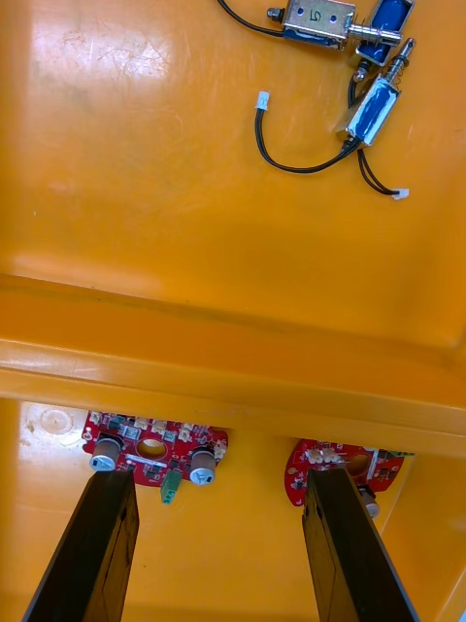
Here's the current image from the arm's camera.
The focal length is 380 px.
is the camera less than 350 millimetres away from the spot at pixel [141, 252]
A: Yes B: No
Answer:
A
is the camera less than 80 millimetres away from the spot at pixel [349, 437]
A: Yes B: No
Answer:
B
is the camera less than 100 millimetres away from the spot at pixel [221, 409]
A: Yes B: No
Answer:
B
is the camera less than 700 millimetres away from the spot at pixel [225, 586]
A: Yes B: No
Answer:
A
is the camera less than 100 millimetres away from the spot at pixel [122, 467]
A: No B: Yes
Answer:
A
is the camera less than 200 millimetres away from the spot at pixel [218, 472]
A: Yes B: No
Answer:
B
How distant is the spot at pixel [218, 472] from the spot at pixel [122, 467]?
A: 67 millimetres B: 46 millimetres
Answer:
A
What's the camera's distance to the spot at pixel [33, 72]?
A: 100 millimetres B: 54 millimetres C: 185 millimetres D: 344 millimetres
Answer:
C
